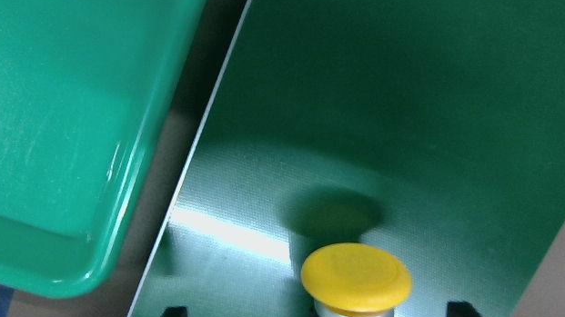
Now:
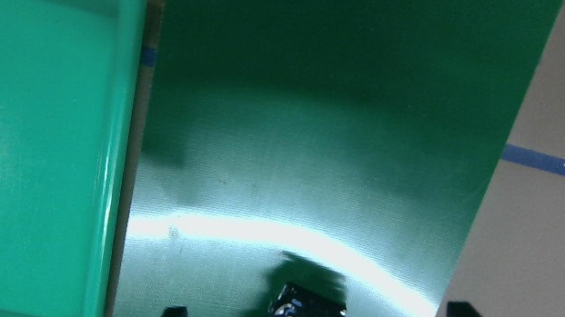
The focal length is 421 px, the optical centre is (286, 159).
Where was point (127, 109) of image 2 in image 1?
out of view
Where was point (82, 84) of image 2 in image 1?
out of view
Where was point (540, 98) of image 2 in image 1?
out of view
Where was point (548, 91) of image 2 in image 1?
out of view
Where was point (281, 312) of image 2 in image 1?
moved
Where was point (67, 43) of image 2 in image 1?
out of view
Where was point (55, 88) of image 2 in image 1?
out of view
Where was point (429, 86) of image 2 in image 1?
out of view
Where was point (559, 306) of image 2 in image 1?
out of view
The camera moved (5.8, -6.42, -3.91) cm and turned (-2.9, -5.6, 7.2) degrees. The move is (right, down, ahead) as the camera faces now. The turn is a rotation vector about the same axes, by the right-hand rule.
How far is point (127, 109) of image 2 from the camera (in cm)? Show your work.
Match in image 1: out of view, so can't triangulate
Depth: about 21.8 cm
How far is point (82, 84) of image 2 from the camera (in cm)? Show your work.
Match in image 1: out of view, so can't triangulate
Depth: about 23.4 cm
